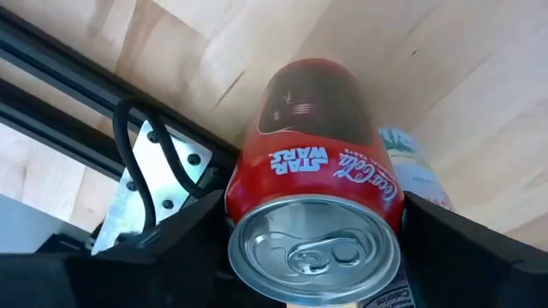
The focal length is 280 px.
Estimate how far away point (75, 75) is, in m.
0.185
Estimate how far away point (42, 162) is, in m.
0.248
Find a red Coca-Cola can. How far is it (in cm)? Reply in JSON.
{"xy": [318, 184], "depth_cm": 7.8}
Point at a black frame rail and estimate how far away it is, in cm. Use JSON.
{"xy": [77, 77], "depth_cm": 18.6}
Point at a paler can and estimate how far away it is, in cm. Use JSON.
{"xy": [415, 167], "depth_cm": 15.7}
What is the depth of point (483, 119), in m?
0.187
